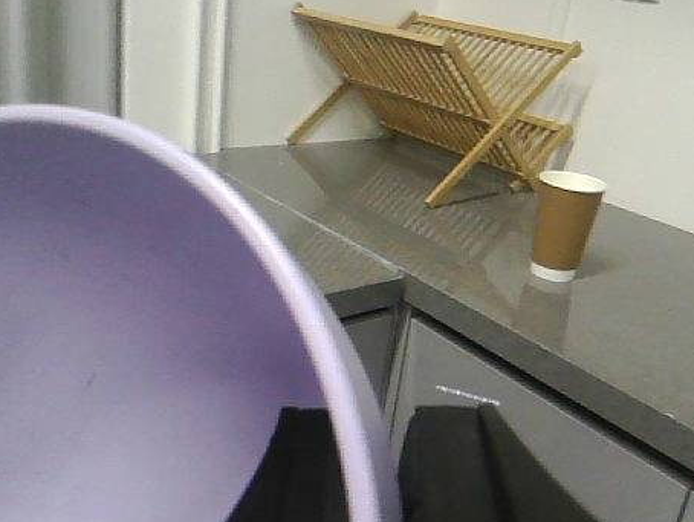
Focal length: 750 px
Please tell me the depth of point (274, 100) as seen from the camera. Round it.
approx. 5 feet
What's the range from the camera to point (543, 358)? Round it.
approx. 3 feet
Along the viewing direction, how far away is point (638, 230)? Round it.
approx. 4 feet
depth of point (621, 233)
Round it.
approx. 4 feet
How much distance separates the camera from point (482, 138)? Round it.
approx. 5 feet
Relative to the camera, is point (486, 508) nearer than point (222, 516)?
yes
